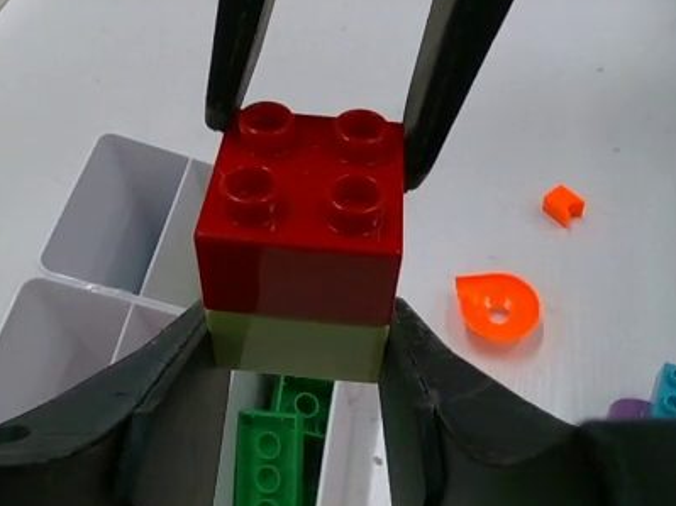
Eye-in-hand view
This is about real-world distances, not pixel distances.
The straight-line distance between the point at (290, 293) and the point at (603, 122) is 46.4 cm.
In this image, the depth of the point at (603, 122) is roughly 50.7 cm.
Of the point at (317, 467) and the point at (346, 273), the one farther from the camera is the point at (317, 467).
